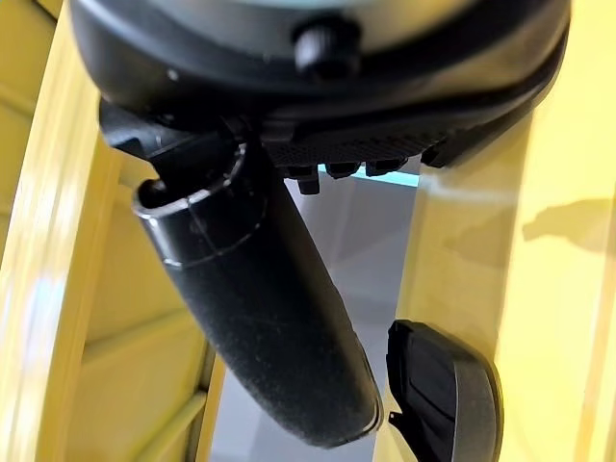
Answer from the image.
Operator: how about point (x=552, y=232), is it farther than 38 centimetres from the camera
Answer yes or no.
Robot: no
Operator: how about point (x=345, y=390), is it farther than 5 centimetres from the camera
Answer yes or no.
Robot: yes
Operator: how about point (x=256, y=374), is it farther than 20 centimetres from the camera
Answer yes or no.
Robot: no
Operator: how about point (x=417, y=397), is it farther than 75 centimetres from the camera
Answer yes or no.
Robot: no
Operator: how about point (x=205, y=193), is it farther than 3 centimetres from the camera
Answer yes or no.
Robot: yes
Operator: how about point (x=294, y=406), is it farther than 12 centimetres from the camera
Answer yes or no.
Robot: no
